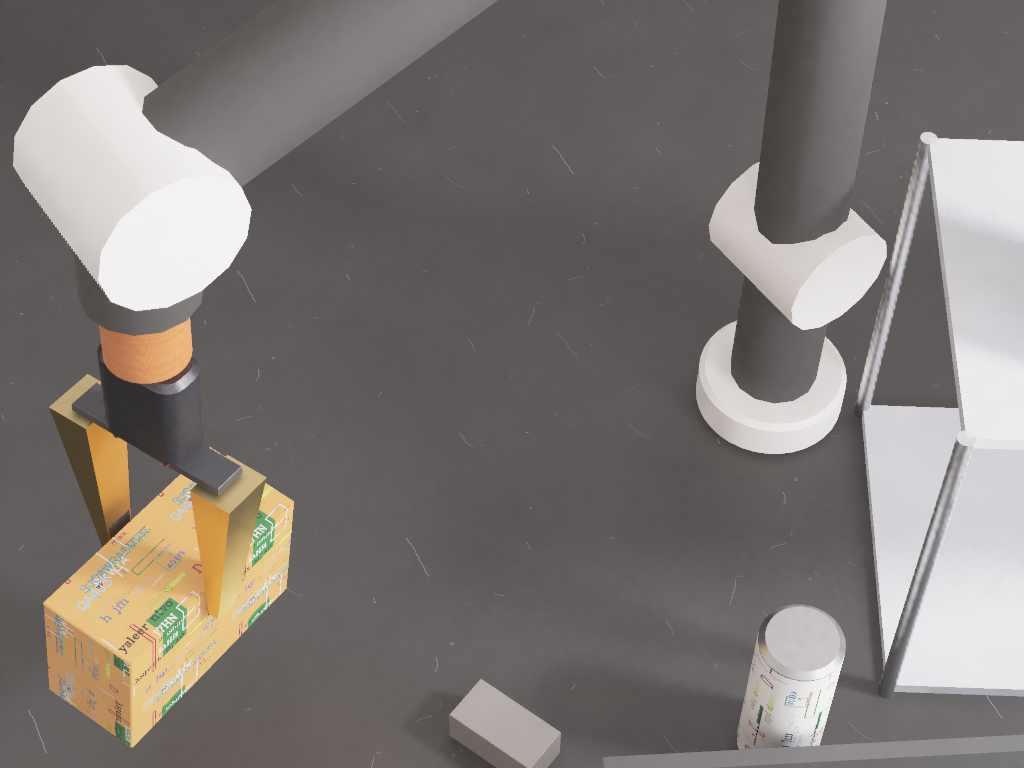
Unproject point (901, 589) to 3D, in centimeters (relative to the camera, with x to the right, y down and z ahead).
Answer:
(26.6, 14.0, 142.1)

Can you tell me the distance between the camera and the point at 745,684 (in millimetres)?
1385

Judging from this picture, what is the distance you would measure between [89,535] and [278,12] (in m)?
0.57

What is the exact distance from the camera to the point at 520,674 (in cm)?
138.7

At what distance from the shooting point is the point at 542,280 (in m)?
1.60

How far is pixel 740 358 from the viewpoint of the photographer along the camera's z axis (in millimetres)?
1472

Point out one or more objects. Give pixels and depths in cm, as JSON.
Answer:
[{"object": "block", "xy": [503, 730], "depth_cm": 132.9}, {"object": "box", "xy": [155, 612], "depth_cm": 117.3}]

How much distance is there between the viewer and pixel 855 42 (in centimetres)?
120.7

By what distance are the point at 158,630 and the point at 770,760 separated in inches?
14.98

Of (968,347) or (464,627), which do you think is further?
(464,627)

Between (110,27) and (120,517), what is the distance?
67.3cm

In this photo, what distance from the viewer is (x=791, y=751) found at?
4.172 ft

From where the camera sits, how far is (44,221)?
1.63m

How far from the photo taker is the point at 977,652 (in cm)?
139.2

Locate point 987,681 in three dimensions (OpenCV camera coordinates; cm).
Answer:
(31.5, 19.7, 137.9)

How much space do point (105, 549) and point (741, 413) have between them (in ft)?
1.62

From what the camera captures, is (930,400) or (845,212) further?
(930,400)

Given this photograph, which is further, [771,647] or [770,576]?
[770,576]
